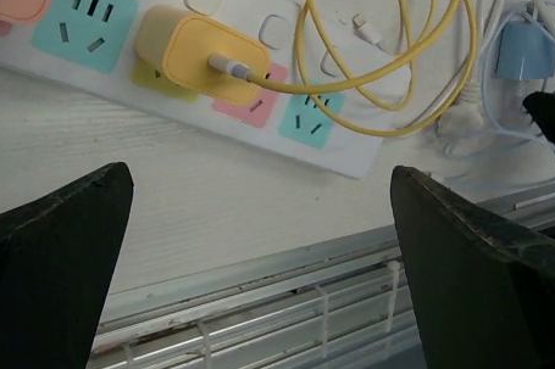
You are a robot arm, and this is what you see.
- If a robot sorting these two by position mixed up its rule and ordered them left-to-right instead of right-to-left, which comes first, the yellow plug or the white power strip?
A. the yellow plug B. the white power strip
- B
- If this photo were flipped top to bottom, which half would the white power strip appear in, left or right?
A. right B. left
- B
